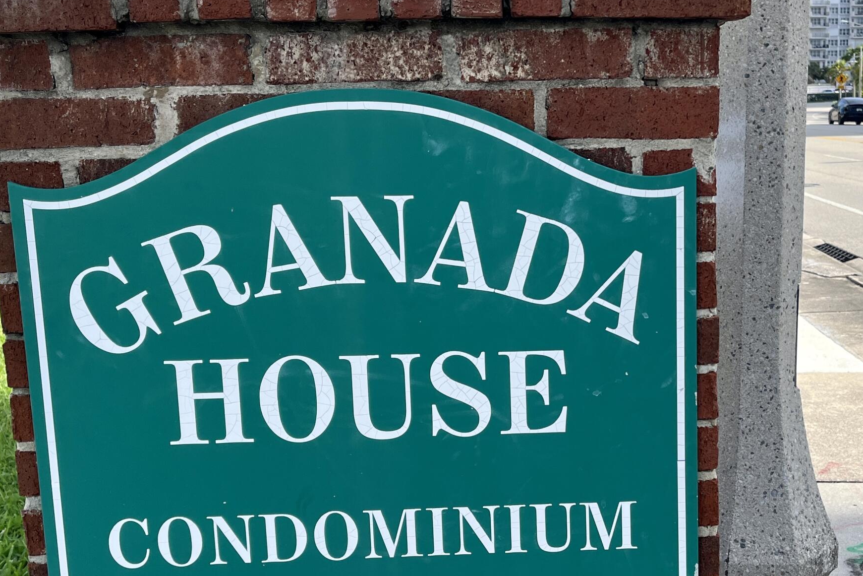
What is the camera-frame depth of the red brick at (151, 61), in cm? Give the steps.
Edges: (71, 62), (249, 57)
Actual size across the line of sight ≈ 21.1 cm
Size in pixels = √((249 - 71)² + (62 - 57)²) = 178 px
Focal length ≈ 1120 px
Depth = focal length × actual size / size in pixels = 1120 × 21.1 / 178 = 132.8 cm
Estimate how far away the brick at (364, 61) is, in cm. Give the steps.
Edges: (267, 59), (442, 55)
Actual size across the line of sight ≈ 21.1 cm
Size in pixels = √((442 - 267)² + (59 - 55)²) = 175 px
Depth = focal length × actual size / size in pixels = 1120 × 21.1 / 175 = 135.0 cm
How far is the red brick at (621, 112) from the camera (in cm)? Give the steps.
Edges: (547, 112), (719, 111)
Actual size across the line of sight ≈ 20.8 cm
Size in pixels = √((719 - 547)² + (112 - 111)²) = 172 px
Depth = focal length × actual size / size in pixels = 1120 × 20.8 / 172 = 135.4 cm
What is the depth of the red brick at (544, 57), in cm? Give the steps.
Edges: (457, 55), (630, 51)
Actual size across the line of sight ≈ 20.6 cm
Size in pixels = √((630 - 457)² + (55 - 51)²) = 173 px
Depth = focal length × actual size / size in pixels = 1120 × 20.6 / 173 = 133.4 cm
